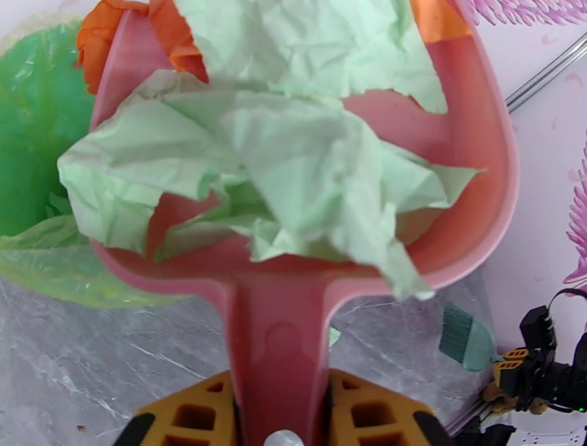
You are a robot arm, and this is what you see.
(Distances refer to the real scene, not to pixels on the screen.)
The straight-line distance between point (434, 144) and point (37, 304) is 17in.
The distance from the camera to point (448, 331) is 17in.
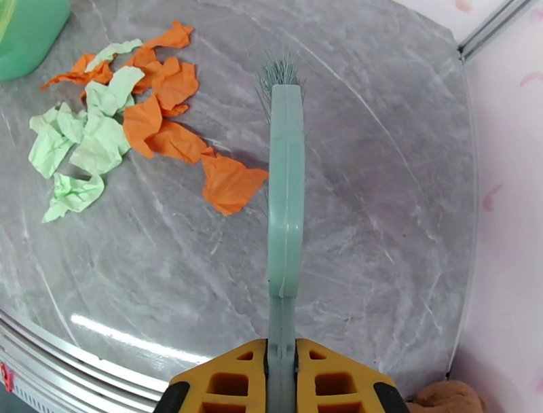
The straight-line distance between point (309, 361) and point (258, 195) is 10in.
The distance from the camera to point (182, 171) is 12in.
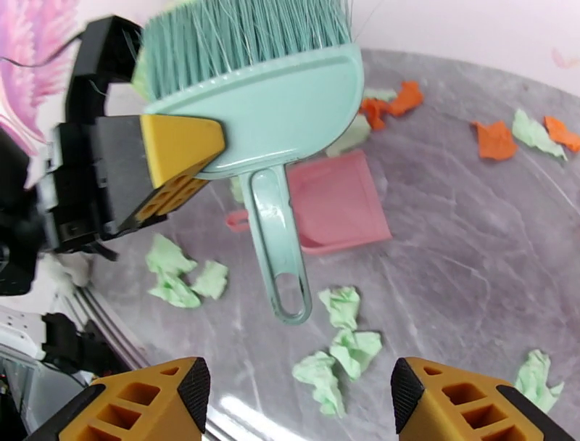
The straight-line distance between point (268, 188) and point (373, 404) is 11in.
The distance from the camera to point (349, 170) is 17in.
